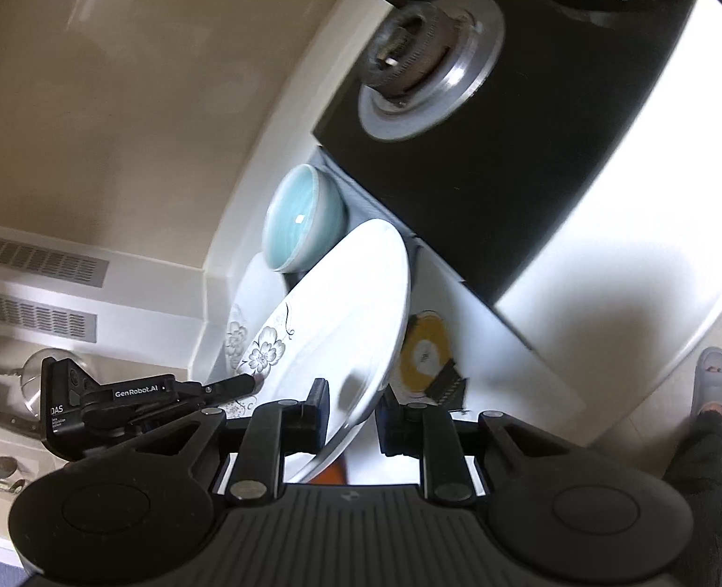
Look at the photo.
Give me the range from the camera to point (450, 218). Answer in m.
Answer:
0.243 meters
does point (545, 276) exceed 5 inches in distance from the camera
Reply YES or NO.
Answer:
YES
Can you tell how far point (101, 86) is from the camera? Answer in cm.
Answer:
37.1 centimeters
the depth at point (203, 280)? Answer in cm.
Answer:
66.5 centimeters
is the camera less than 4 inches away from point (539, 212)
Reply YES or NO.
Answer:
NO
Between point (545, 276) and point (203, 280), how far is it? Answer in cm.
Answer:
64.4 centimeters
